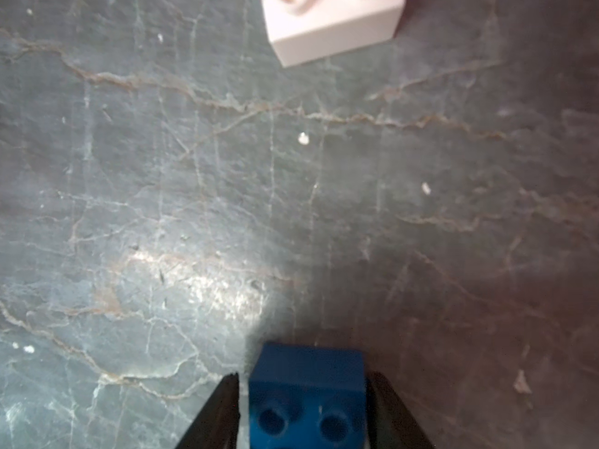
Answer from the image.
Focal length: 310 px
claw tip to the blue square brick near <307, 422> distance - 12 millimetres
